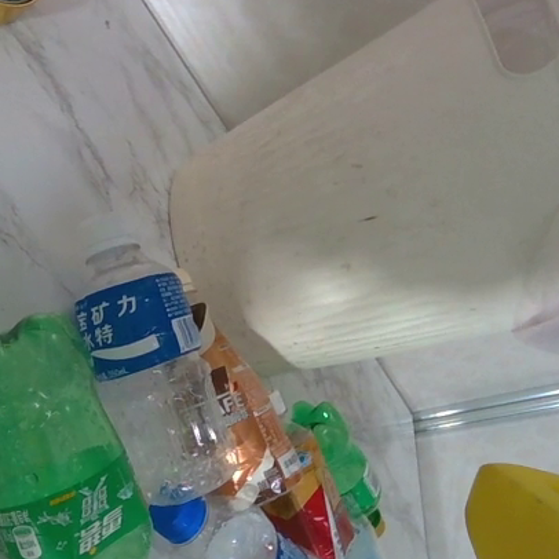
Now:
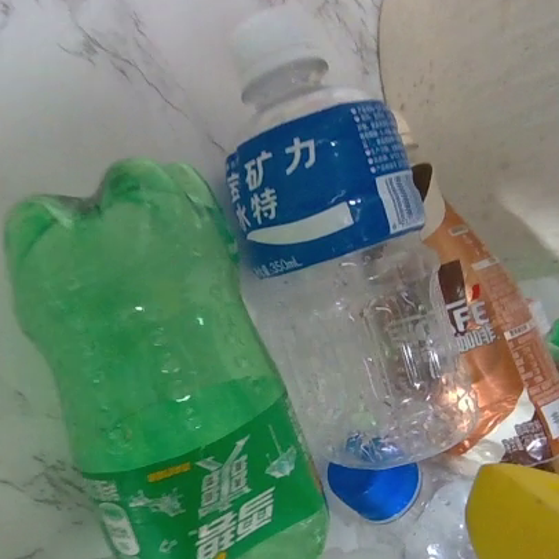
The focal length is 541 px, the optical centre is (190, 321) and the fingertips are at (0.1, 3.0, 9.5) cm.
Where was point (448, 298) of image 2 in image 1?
[219, 390]
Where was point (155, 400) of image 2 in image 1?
[50, 457]
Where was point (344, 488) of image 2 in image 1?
[160, 521]
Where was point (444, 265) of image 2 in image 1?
[214, 370]
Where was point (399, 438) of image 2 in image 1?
[192, 480]
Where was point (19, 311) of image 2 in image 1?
out of view
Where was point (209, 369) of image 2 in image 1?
[81, 437]
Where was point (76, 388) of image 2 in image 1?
out of view
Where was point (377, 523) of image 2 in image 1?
[180, 546]
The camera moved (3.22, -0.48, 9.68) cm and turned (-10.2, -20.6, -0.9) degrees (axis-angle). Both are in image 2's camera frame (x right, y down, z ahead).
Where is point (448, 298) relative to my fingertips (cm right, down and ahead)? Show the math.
Same point in image 1: (219, 390)
Lens distortion: small, but the shift is too small to rely on once the turn is undone
Estimated depth ≈ 22.3 cm
Right of the camera = (x - centre x) * depth / focal length = (448 - 190) * 22.3 / 541 = 10.6 cm
Down from the camera = (y - centre y) * depth / focal length = (298 - 321) * 22.3 / 541 = -0.9 cm
Offset = (right, down, depth) - fingertips = (10.6, -0.9, 22.3) - (0.1, 3.0, 9.5) = (10.5, -3.9, 12.8) cm
Would the fingertips close on that exact spot? no
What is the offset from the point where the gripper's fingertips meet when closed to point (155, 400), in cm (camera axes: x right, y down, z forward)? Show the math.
Same point in image 1: (50, 457)
Lens distortion: small
Corrected for the turn = (50, 457) rotated by (10.2, 20.6, 0.9) degrees = (248, 354)
Disparity in x = 248 - 155 = 93 px
Pixels from centre = 248 - 190 = 58 px
Depth = (focal length * move right - pixels from centre * move ahead) / disparity = (541 * 3.22 - 58 * 9.68) / 93 = (1742.02 - 561.44) / 93 = 1180.58 / 93 = 12.7 cm
Right of the camera = (x - centre x) * depth / focal length = (155 - 190) * 12.7 / 541 = -0.8 cm
Down from the camera = (y - centre y) * depth / focal length = (400 - 321) * 12.7 / 541 = 1.9 cm
Offset = (right, down, depth) - fingertips = (-0.8, 1.9, 12.7) - (0.1, 3.0, 9.5) = (-0.9, -1.1, 3.2) cm
Would the fingertips close on that exact spot? no
